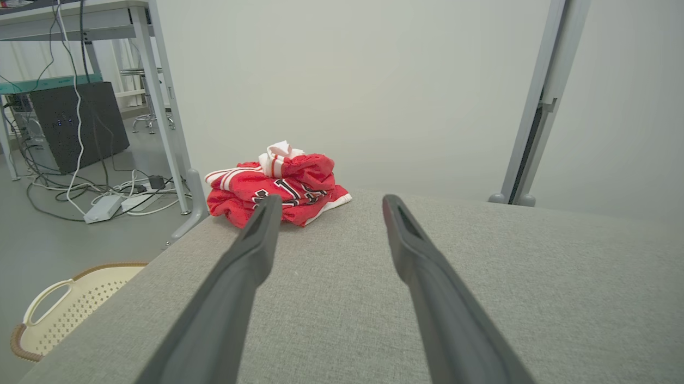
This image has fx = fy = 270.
- checking depth order, point (484, 285) or point (136, 164) nearer the camera?
= point (484, 285)
- checking depth order, point (511, 166) or point (377, 260) nearer the camera?
= point (377, 260)
- checking depth order, point (229, 193) or point (146, 167) nearer the camera?
= point (229, 193)
